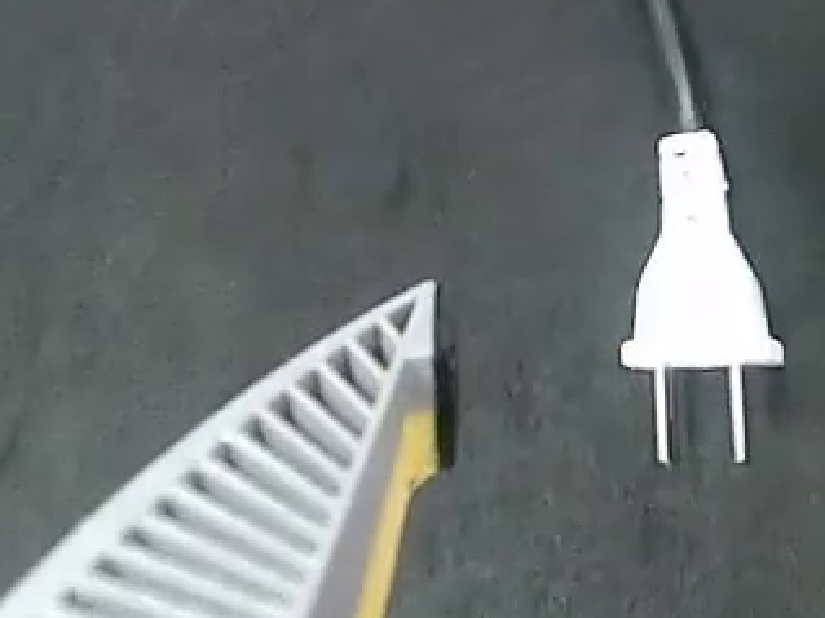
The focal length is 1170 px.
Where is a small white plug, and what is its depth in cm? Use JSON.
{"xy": [702, 314], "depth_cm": 18.5}
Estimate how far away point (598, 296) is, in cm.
19.9
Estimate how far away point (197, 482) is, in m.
0.099
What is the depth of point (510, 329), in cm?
20.0
